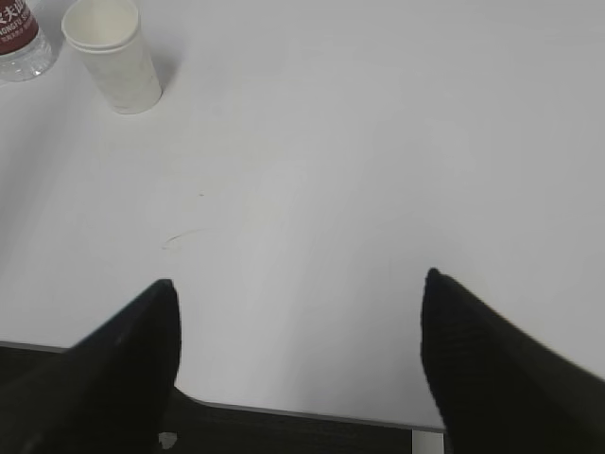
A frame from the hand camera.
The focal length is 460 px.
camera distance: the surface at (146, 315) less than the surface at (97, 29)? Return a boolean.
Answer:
True
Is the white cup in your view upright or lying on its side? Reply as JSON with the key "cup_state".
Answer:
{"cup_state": "upright"}
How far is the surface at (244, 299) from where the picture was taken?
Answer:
0.354 meters.
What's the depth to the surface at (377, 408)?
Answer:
0.310 meters.
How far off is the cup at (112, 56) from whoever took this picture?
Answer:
0.392 meters.
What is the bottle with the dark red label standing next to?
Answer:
A white paper cup
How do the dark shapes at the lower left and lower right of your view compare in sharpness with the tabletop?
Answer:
The dark shapes look blurry, while the tabletop is in better focus.
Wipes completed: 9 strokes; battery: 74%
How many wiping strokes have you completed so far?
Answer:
9 strokes
